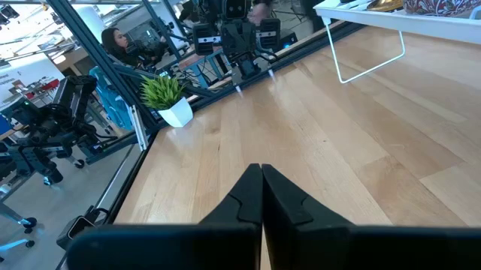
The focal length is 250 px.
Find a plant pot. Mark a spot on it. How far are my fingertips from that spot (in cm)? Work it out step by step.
Where the fingertips would meet: pixel (263, 176), depth ≈ 10.9 cm
Plant pot: pixel (179, 113), depth ≈ 69.4 cm
Ahead = object depth − fingertip depth = 69.4 − 10.9 = 58.5 cm
Right of the fingertips ≈ -18.1 cm
Down from the fingertips ≈ -7.8 cm
Distance = √(ahead² + right² + down²) = √(58.5² + (-18.1)² + (-7.8)²) = 61.7 cm
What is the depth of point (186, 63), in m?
1.928
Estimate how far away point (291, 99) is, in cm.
53.1
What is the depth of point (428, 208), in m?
0.224
